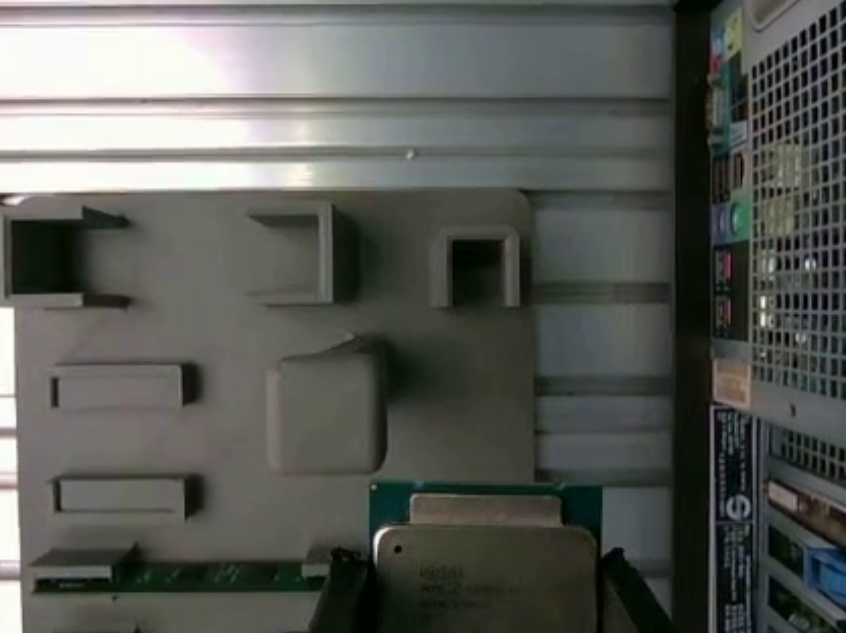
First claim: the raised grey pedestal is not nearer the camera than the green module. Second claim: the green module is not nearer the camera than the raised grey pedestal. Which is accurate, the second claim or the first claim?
The second claim
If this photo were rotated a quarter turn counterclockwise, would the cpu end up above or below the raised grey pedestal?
Above
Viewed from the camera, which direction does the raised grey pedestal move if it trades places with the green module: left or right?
Left
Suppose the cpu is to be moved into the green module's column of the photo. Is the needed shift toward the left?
Yes
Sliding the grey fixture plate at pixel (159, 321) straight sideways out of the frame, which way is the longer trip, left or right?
Right
